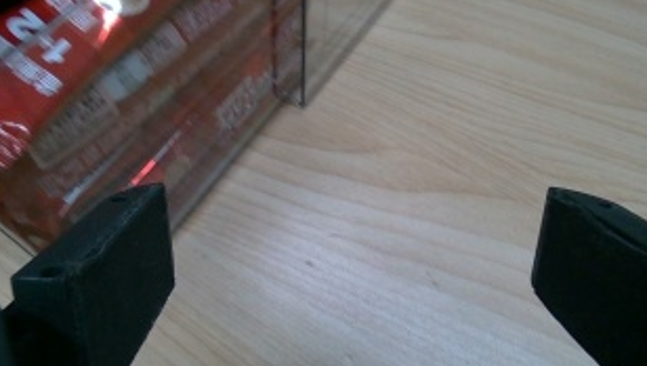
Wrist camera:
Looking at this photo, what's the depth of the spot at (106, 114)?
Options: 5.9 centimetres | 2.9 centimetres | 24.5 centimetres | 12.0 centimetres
12.0 centimetres

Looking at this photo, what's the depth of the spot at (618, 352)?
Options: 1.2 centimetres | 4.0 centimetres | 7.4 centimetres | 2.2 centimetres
7.4 centimetres

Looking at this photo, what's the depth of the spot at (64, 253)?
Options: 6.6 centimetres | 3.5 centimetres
6.6 centimetres

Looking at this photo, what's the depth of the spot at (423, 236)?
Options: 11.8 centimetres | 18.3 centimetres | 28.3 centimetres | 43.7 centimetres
18.3 centimetres

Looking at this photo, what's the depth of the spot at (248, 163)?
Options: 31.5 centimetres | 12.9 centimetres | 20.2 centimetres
20.2 centimetres

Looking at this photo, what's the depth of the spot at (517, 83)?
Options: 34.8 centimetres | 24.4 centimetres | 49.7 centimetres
24.4 centimetres

